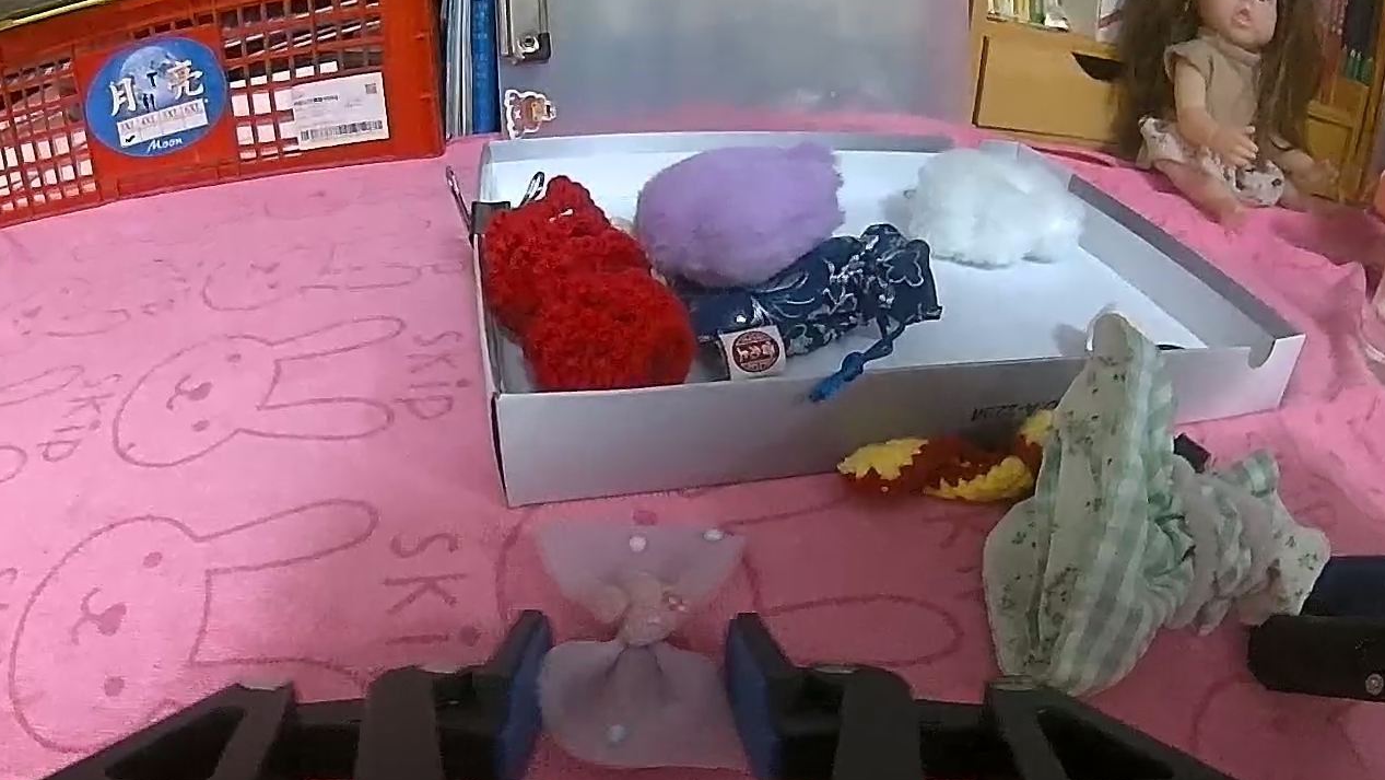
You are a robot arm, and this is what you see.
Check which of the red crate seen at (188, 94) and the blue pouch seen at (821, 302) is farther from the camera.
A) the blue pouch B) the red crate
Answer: B) the red crate
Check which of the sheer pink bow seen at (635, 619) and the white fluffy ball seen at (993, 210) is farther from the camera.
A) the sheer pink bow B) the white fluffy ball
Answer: B) the white fluffy ball
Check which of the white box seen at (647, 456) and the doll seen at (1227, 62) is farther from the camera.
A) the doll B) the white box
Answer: A) the doll
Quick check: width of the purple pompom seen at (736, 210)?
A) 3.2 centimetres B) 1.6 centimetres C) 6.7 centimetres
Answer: C) 6.7 centimetres
